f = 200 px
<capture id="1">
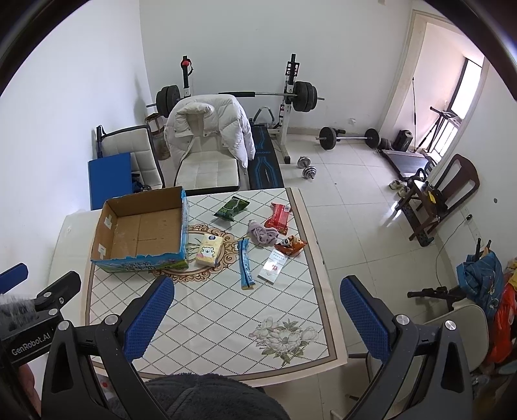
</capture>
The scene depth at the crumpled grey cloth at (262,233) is 64.2 cm.
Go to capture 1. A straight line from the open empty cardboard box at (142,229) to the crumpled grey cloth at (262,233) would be 44.6 cm long.
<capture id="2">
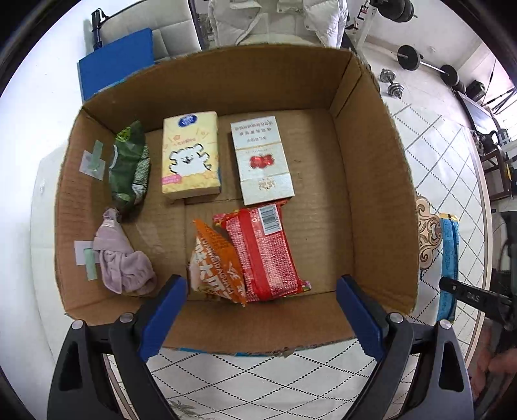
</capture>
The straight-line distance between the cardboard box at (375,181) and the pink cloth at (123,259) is 27.8 cm.
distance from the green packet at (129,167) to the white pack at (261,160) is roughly 15.7 cm
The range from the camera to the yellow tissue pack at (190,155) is 18.8 cm.
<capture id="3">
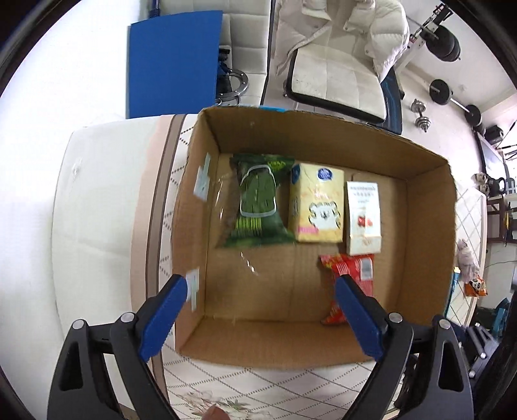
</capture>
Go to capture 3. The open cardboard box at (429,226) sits 21.7 cm from the camera.
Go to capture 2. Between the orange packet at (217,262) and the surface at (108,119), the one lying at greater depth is the surface at (108,119).
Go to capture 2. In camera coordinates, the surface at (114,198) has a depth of 18.0 cm.
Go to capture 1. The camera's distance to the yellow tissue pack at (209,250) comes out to 58.7 cm.
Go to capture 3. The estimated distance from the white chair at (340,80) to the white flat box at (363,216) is 69.1 cm.
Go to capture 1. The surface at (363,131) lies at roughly 239.8 cm from the camera.
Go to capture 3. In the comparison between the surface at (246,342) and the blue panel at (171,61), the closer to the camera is the surface at (246,342).
